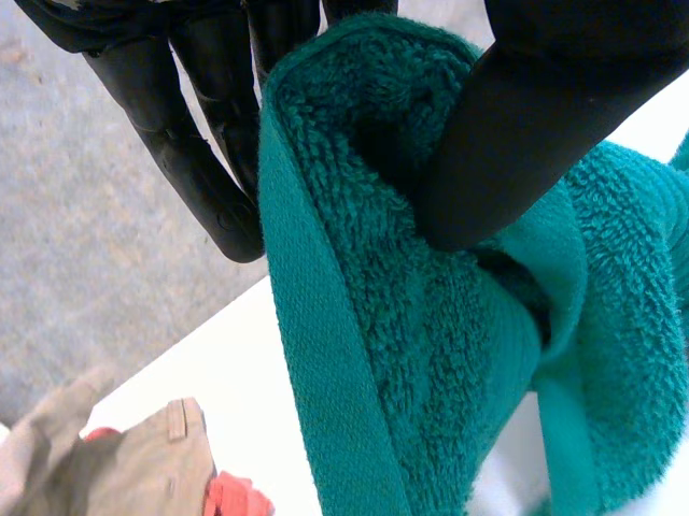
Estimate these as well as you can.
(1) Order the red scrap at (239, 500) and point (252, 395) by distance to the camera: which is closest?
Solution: the red scrap at (239, 500)
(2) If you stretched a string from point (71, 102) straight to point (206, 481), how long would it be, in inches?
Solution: 19in
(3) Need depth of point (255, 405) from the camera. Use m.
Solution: 0.38m
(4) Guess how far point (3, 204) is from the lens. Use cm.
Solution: 52cm
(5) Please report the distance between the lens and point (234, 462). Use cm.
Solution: 33cm
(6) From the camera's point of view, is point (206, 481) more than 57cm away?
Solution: no
